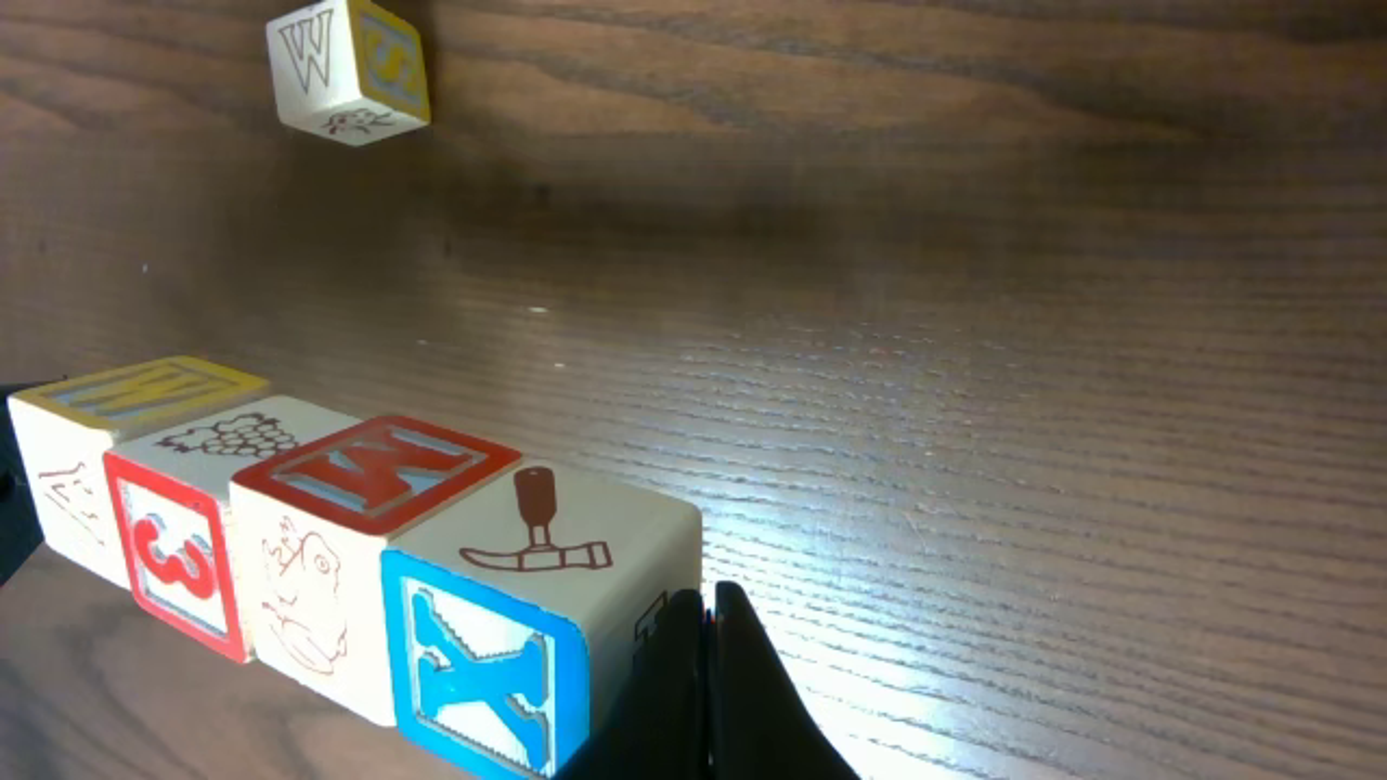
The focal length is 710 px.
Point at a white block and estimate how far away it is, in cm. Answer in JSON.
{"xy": [343, 46], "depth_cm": 18.9}
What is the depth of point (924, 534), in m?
0.178
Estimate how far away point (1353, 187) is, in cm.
14.4
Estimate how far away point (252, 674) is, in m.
0.264
